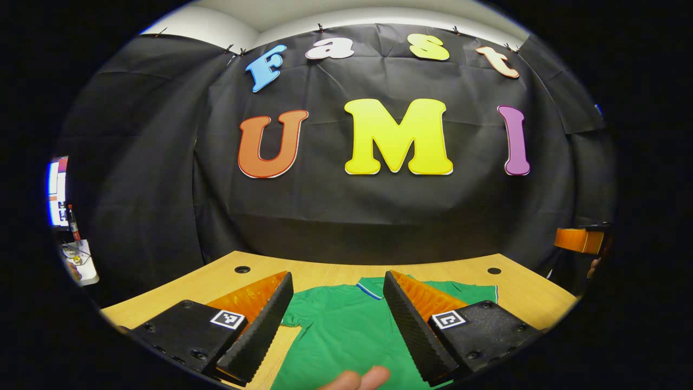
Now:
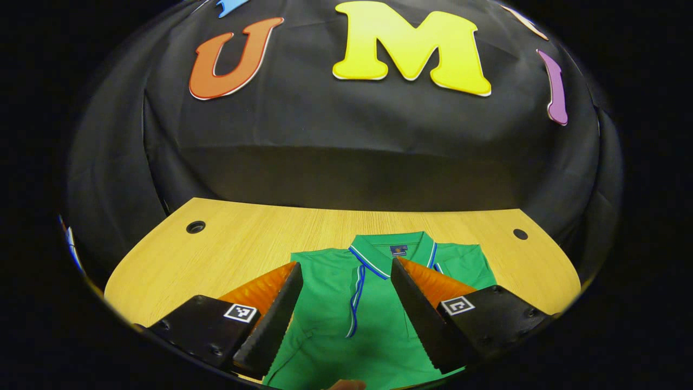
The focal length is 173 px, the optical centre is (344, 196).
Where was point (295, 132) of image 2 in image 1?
[322, 212]
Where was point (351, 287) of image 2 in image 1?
[357, 312]
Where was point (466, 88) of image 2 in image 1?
[433, 171]
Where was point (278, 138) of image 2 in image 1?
[310, 215]
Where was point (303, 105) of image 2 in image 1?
[327, 194]
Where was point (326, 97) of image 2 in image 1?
[341, 190]
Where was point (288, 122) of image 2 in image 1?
[317, 204]
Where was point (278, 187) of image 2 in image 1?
[308, 246]
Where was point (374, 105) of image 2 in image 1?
[371, 194]
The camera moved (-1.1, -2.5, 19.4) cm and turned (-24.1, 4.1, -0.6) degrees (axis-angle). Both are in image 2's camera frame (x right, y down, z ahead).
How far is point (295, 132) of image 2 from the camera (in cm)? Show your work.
Same point in image 1: (322, 212)
Lens distortion: too large to triangulate
Depth by eye: about 31.1 cm
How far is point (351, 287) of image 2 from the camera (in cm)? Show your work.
Same point in image 1: (357, 312)
Lens distortion: too large to triangulate
Depth by eye: about 25.2 cm
